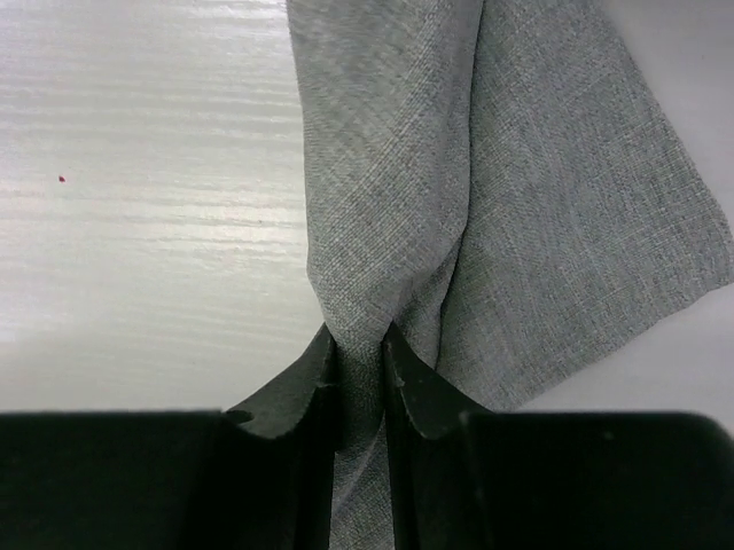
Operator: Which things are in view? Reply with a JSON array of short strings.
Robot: ["grey cloth", "black gripper fingers", "whitish surface", "small red speck"]
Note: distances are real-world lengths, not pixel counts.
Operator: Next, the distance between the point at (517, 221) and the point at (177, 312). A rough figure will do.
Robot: 12 cm.
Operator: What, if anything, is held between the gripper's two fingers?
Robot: The gripper is holding a piece of grey cloth.
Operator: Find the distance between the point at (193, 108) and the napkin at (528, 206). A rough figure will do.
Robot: 11 cm.
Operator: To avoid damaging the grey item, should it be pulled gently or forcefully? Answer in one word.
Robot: Gently
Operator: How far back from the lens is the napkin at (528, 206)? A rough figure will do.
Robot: 15 cm.
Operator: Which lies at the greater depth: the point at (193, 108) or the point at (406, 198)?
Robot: The point at (193, 108).
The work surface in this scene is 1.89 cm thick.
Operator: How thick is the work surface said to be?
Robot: The work surface is said to be 1.89 cm thick.
